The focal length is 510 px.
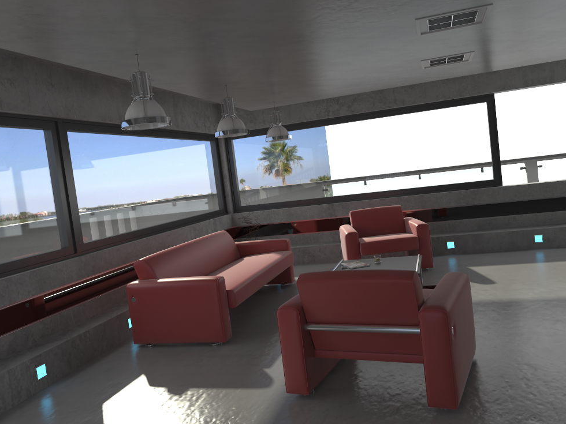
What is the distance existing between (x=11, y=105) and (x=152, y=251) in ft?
8.82

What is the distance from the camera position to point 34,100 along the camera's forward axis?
16.5 ft

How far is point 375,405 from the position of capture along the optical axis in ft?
11.0

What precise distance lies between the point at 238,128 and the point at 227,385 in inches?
109

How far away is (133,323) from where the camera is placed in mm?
5186

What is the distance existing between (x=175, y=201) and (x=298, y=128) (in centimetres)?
268

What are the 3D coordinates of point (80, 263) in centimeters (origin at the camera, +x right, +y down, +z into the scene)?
(-216, 55, 544)

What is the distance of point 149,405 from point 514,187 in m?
6.65

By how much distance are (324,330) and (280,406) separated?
607mm

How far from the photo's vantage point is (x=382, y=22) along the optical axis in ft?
13.0

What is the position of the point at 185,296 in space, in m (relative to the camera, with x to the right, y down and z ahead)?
(-0.95, 0.83, 4.97)

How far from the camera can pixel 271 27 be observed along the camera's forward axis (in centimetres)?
371

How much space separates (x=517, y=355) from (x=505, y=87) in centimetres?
540

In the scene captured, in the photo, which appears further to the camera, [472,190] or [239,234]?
[239,234]

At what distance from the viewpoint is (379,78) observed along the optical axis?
256 inches

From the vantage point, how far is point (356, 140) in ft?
29.4

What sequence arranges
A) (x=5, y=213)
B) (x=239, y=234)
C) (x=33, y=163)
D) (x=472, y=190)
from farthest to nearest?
(x=239, y=234) > (x=472, y=190) > (x=33, y=163) > (x=5, y=213)

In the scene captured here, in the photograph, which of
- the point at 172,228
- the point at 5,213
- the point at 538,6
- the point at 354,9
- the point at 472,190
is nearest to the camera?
the point at 354,9

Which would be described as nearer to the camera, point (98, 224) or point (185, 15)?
point (185, 15)

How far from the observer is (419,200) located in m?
8.58

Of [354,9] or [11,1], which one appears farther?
[354,9]

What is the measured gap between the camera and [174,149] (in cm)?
797

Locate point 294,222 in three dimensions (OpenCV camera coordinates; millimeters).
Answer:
(203, 187, 9230)
